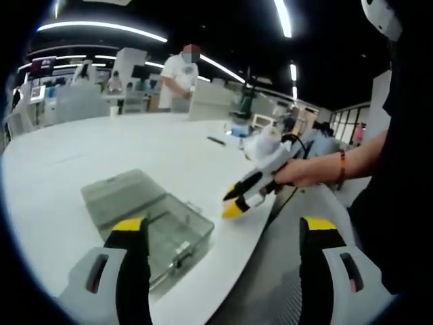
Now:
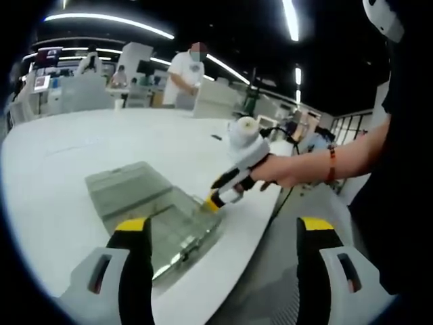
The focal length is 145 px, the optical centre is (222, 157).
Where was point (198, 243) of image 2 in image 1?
[191, 250]
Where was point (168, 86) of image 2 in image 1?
[163, 89]
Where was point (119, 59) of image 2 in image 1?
[114, 65]
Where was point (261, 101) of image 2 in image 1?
[257, 100]
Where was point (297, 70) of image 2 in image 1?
[292, 66]
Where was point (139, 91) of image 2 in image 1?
[135, 96]
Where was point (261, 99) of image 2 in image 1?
[257, 97]
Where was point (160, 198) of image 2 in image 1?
[154, 205]
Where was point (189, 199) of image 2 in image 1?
[183, 206]
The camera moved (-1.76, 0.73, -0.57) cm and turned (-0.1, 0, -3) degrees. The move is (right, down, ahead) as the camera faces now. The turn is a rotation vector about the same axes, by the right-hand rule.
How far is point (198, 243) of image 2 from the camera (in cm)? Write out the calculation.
Match in image 1: (191, 250)
Lens distortion: too large to triangulate
Depth by eye ≈ 18.2 cm
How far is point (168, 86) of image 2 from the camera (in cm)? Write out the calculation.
Match in image 1: (163, 89)
Lens distortion: too large to triangulate
Depth by eye ≈ 138.7 cm
